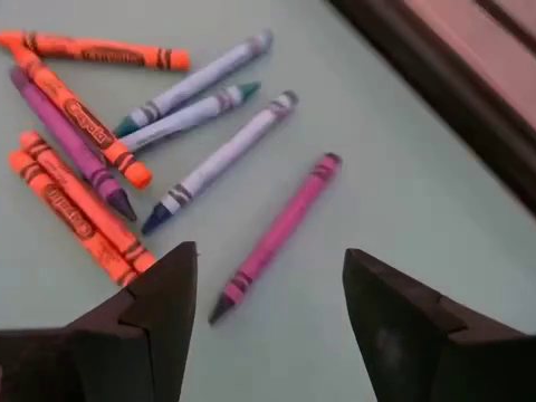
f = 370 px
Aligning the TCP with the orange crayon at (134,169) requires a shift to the left.
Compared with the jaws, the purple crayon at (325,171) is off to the right.
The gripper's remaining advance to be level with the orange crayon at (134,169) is 4.7 centimeters.
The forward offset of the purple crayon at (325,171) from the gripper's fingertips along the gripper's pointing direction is 6.3 centimeters.
